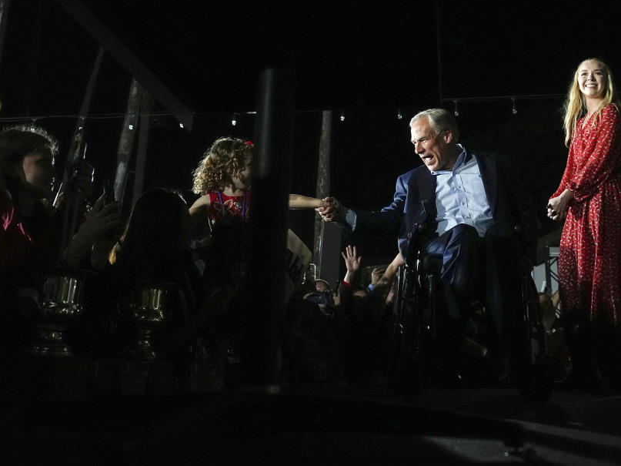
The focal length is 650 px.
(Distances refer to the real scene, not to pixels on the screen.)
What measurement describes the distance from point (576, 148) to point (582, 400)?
1.41 m

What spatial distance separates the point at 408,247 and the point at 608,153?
149 cm

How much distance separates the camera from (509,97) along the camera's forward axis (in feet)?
25.1

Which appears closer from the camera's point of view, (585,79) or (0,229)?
(0,229)

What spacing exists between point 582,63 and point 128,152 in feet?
20.6

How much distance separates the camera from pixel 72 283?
6.92 ft

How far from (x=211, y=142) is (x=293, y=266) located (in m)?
5.36

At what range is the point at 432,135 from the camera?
3.02 m

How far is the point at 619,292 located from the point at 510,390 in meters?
0.80

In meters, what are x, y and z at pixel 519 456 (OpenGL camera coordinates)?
(0.30, -0.32, -0.94)

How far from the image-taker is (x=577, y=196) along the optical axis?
337 centimetres

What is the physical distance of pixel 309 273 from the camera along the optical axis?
4.98 m

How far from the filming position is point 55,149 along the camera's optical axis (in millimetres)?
2999

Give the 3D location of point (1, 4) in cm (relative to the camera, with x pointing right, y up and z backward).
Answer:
(-259, 192, -541)

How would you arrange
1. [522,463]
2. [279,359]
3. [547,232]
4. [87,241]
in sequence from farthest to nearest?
[547,232], [87,241], [279,359], [522,463]

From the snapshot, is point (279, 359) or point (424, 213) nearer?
point (279, 359)

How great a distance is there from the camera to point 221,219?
132 inches

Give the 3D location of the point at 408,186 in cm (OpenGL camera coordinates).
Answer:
(44, 21, -294)

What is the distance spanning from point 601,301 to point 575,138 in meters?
0.89

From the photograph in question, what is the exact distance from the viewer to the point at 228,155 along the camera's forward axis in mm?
3819

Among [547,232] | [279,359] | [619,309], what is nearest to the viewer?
[279,359]

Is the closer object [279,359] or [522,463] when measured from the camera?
[522,463]

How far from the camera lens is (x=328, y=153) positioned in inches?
465
